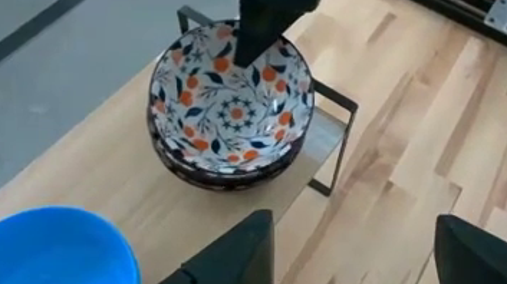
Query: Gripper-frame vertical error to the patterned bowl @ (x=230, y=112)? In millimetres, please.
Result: It's 49 millimeters down.
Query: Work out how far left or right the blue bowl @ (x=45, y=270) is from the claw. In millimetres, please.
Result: Close to 207 millimeters left.
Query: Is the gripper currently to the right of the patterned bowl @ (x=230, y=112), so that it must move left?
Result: yes
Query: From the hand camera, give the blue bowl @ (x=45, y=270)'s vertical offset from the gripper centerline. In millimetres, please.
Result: That's 138 millimeters down, gripper frame.
